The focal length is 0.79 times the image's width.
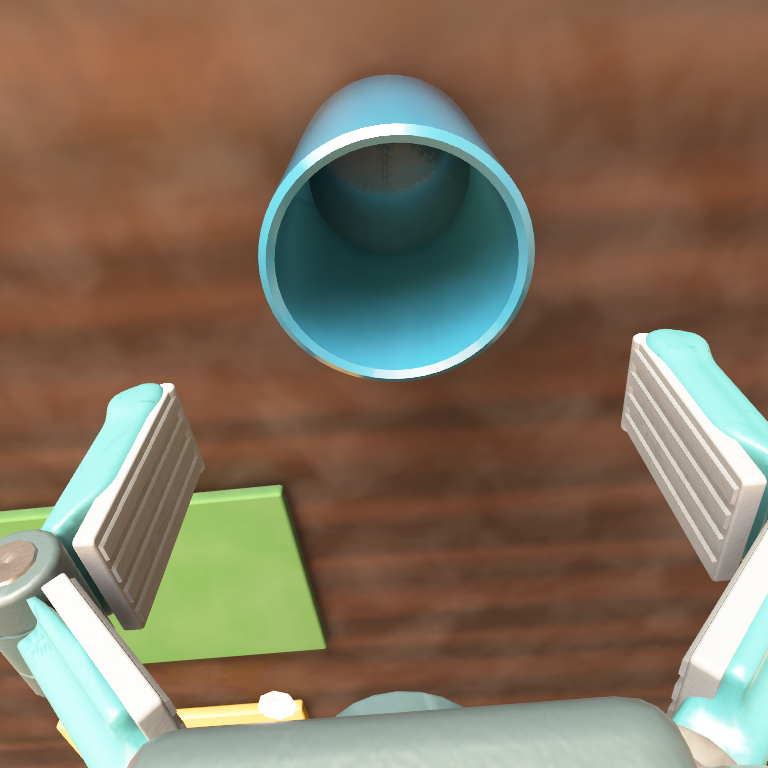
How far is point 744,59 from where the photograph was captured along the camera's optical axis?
20.6 cm

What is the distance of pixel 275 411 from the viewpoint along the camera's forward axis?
0.29 meters

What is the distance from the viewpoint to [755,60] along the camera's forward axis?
207 mm

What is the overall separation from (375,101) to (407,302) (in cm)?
6.5

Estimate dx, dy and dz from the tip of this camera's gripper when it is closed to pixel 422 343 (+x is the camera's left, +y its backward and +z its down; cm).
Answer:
(-0.7, -4.7, -1.6)

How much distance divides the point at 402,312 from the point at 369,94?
6.5cm

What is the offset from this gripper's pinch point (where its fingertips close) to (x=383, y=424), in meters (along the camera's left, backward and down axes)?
(0.005, -0.158, 0.016)

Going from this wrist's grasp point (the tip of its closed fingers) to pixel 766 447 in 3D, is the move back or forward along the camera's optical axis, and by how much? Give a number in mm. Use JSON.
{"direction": "back", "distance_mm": 41}

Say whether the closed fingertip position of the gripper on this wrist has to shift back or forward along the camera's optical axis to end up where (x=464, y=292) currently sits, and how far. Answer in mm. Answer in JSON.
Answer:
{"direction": "forward", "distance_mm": 55}

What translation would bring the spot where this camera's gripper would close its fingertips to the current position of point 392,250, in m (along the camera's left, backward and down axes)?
(0.001, -0.101, -0.056)

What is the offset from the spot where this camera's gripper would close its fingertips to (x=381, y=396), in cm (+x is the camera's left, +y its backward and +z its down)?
(0.6, -14.9, 0.2)

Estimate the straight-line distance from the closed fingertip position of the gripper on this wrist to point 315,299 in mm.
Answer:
62

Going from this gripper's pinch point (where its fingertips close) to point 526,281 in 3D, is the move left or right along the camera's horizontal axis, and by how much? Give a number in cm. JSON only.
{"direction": "right", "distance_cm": 3.2}

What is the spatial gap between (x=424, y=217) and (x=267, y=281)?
0.307 ft

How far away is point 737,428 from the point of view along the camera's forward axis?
9.9cm

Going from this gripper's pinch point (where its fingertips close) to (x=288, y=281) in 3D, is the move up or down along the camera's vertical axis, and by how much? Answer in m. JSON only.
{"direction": "up", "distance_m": 0.032}

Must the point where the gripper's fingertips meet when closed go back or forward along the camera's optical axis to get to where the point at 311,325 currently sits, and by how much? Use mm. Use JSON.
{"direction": "forward", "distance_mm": 36}

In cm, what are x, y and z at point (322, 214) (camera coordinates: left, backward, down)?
(2.3, -22.9, -6.3)

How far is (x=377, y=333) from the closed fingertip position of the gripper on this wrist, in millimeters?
57

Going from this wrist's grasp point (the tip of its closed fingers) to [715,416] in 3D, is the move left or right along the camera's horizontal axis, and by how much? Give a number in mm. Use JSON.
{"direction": "right", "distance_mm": 51}
